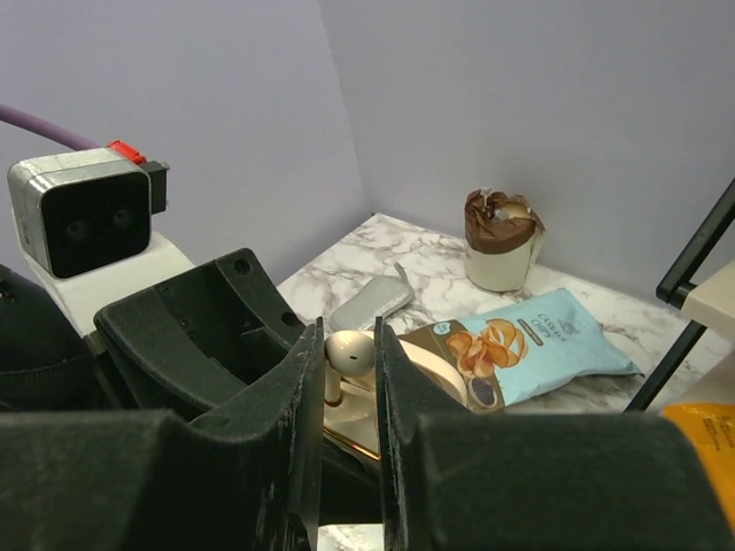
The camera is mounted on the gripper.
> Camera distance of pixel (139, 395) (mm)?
161
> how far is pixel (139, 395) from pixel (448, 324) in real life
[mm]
550
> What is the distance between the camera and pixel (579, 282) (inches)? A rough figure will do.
29
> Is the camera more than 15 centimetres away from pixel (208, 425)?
nope
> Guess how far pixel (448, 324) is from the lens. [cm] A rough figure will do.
67
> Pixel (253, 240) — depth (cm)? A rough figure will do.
86
